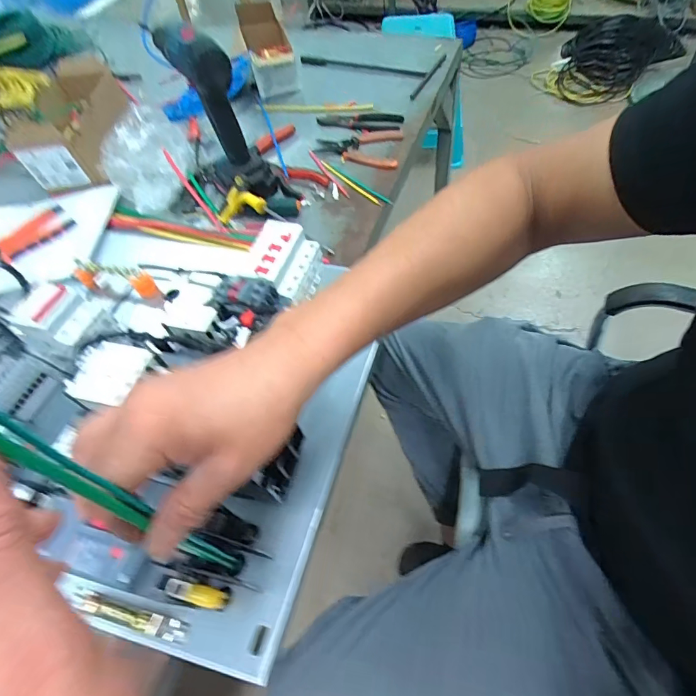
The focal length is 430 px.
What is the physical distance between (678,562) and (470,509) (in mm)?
236

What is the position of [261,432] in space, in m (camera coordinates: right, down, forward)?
(-0.047, 0.047, 0.244)

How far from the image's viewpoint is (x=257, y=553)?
1.236ft

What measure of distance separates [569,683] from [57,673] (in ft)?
1.386

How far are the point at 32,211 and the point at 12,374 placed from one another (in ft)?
1.243

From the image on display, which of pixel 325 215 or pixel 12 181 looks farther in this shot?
pixel 12 181

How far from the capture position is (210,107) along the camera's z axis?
0.574 meters

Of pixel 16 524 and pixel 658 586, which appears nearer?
pixel 16 524

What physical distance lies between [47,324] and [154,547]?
32.7 centimetres

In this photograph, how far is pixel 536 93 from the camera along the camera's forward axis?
2036mm

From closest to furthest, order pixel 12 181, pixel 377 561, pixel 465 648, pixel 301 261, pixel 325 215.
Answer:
1. pixel 465 648
2. pixel 301 261
3. pixel 325 215
4. pixel 12 181
5. pixel 377 561

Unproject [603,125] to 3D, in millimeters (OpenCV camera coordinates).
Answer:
(187, -162, 293)

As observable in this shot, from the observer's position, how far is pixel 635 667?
337 mm

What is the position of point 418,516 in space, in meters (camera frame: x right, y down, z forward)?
(0.175, 0.407, 1.017)

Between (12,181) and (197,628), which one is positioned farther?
(12,181)

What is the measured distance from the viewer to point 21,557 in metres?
0.117

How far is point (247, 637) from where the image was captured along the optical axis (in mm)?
340

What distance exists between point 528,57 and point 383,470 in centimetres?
246.8

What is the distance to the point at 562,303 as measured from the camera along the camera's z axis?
4.169 ft

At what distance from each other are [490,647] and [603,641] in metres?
0.101

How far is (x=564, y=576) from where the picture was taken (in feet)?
1.271

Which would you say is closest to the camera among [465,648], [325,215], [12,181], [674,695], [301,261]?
[674,695]

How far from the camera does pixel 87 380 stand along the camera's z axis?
318 mm
